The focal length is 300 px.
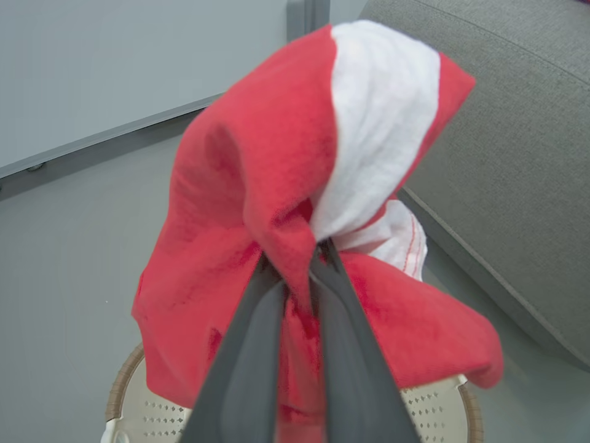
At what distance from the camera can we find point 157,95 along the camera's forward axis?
0.578m

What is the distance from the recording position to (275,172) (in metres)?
0.066

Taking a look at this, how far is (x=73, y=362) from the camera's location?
0.414 m

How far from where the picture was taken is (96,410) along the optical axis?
1.257 feet

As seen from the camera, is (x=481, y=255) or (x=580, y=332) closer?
(x=580, y=332)

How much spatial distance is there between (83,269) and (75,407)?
0.208 meters

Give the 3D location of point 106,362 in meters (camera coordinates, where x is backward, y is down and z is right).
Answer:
(-0.416, 0.198, -0.265)

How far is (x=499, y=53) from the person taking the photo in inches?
11.33

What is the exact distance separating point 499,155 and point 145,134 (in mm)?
685

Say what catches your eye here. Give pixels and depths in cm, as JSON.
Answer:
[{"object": "basket", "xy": [439, 406], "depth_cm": 29.5}, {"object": "fabric", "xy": [266, 184], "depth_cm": 6.5}]

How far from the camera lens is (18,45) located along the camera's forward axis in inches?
16.06

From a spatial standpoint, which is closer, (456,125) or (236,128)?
(236,128)

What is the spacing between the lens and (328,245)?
8.4 cm

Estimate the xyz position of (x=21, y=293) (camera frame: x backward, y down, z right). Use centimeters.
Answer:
(-46.5, 11.7, -43.9)

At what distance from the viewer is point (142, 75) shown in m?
0.538

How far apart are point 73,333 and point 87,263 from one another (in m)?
0.115

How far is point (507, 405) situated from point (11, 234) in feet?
2.756

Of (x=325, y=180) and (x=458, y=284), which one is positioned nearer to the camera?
(x=325, y=180)
